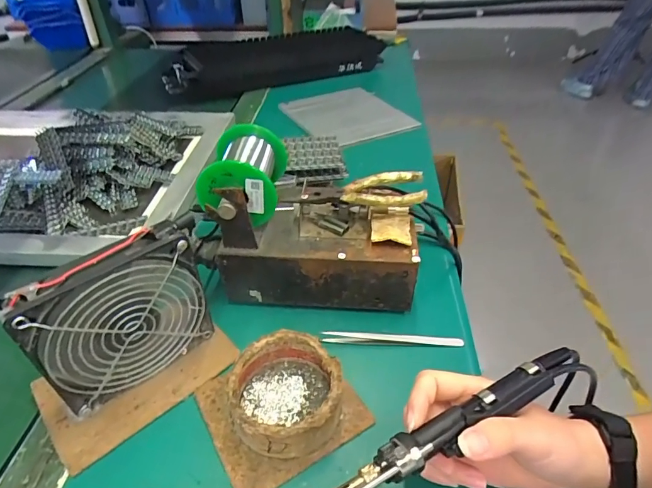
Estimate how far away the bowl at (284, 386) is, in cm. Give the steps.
Opposite edges: (284, 329), (284, 458)
True span parallel to the image plane ≈ 9.7 cm
Span in pixels = 458 − 329 = 129 px
Focal length ≈ 420 px
Depth = focal length × true span ÷ span in pixels = 420 × 9.7 ÷ 129 = 31.6 cm
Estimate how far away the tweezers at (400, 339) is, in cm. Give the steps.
Opposite edges: (320, 336), (464, 342)
True span parallel to the image plane ≈ 12.9 cm
Span in pixels = √((464 − 320)² + (342 − 336)²) = 144 px
Depth = focal length × true span ÷ span in pixels = 420 × 12.9 ÷ 144 = 37.6 cm
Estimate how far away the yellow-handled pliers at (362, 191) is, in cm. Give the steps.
Opposite edges: (279, 197), (427, 196)
True span parallel to the image plane ≈ 13.7 cm
Span in pixels = √((427 − 279)² + (197 − 196)²) = 148 px
Depth = focal length × true span ÷ span in pixels = 420 × 13.7 ÷ 148 = 38.9 cm
